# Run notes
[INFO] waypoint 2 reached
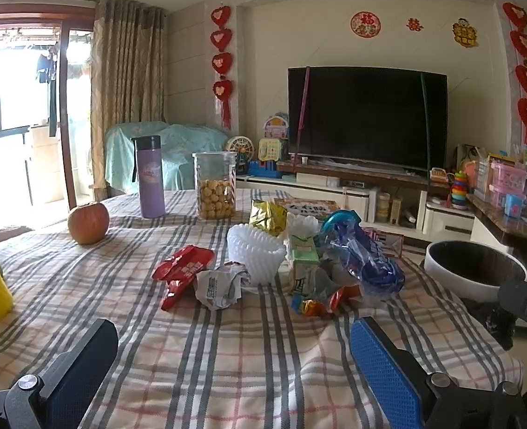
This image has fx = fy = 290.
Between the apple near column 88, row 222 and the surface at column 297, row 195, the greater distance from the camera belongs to the surface at column 297, row 195.
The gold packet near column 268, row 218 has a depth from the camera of 39.1 cm.
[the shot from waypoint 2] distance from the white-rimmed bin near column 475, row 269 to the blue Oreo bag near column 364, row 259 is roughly 35.2 cm
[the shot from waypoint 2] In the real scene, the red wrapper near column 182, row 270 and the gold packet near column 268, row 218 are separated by 13.8 cm, point to point.
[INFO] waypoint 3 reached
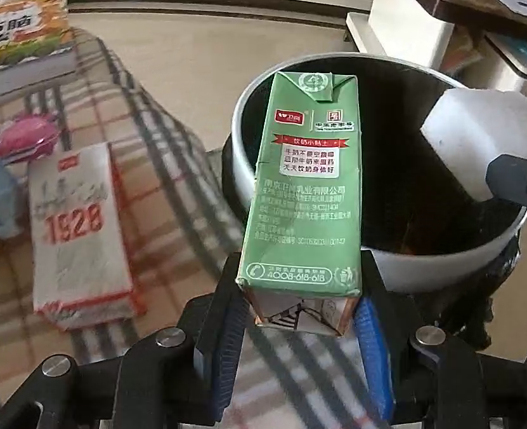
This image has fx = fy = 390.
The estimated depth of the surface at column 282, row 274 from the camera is 10.0 cm.
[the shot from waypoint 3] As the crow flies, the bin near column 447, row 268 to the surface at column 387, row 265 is 3.2 cm.
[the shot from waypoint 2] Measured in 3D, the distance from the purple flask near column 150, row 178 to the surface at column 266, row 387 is 55.2 cm.
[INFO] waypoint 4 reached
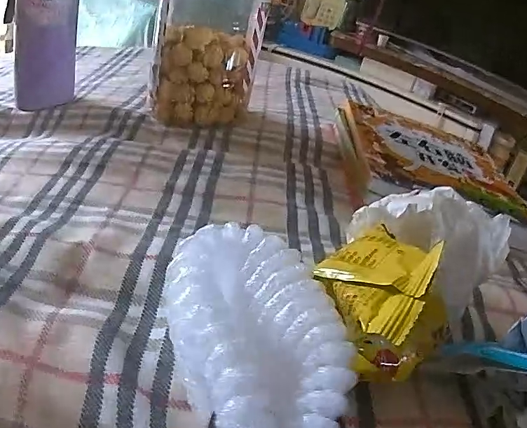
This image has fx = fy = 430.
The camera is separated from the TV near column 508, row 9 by 138.2 cm.
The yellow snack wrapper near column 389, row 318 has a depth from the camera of 12.0 cm.
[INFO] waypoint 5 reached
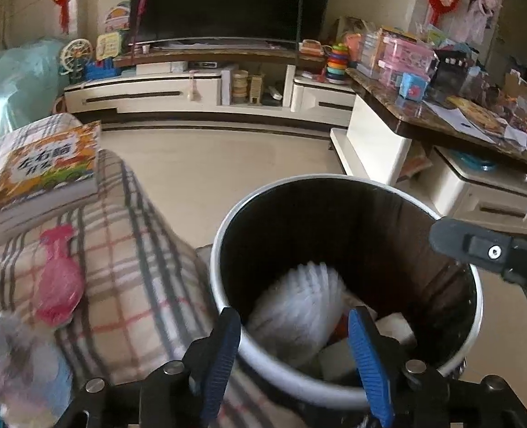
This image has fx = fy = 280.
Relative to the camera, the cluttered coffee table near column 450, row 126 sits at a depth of 70.5 cm.
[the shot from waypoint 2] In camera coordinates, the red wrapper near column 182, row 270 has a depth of 31.5 cm.
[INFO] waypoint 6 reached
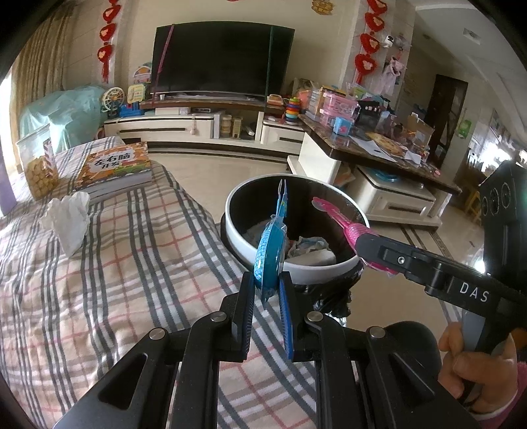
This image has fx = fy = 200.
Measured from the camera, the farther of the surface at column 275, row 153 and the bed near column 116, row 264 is the surface at column 275, row 153.
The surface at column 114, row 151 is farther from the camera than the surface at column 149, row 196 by 6.4 cm.
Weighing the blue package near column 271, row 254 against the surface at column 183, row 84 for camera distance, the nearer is the blue package near column 271, row 254.
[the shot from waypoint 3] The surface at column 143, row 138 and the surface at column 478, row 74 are 109.5 cm apart.
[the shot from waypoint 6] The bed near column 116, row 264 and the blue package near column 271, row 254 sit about 19.1 cm from each other.
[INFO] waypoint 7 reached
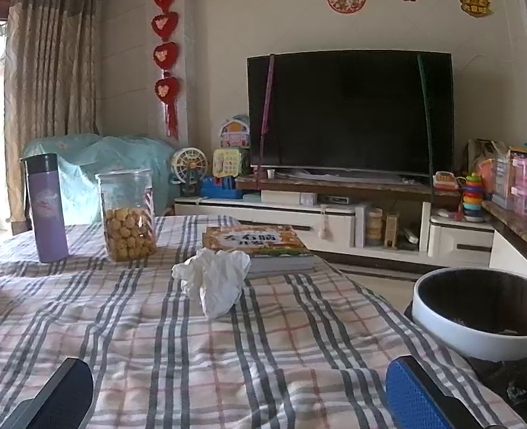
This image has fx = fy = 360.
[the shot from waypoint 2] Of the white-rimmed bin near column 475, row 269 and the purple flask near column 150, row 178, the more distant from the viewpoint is the purple flask.
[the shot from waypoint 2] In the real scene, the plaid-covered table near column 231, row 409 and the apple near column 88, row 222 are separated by 46.1 cm, point to point.
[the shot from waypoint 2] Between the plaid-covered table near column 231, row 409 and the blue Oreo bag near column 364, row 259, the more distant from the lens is the blue Oreo bag.
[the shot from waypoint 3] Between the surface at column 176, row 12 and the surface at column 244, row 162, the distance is 157.1 cm.
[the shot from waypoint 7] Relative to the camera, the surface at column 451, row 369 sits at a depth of 25.9 cm.
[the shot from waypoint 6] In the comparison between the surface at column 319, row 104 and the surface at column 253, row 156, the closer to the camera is the surface at column 319, row 104.
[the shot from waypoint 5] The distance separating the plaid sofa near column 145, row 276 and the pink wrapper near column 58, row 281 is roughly 6.9 cm.
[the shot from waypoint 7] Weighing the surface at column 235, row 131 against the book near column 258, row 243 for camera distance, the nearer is the book near column 258, row 243.
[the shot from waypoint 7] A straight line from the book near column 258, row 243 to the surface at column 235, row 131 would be 191.3 cm long.
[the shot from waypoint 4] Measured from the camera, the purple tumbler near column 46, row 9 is 32.8 cm away.
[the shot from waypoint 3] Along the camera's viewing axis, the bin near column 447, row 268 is 17.6 cm out.
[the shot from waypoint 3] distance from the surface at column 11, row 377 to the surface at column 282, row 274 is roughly 14.5 cm
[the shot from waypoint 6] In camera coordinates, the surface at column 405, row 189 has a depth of 101.5 cm.
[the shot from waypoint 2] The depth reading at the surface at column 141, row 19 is 228.0 cm.
